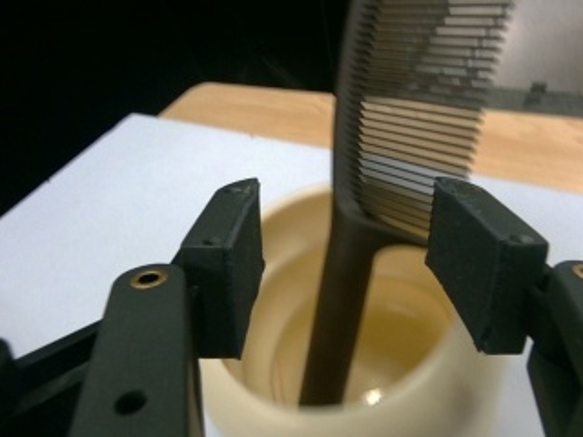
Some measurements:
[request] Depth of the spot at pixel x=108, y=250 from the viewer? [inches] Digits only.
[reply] 12.8
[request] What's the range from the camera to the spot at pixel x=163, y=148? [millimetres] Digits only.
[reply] 410
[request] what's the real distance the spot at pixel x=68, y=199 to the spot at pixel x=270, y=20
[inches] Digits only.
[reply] 40.5
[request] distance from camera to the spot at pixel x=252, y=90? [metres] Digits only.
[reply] 0.484
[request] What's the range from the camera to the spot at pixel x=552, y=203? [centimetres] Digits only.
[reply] 22.7
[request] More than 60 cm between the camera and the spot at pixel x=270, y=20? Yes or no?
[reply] yes
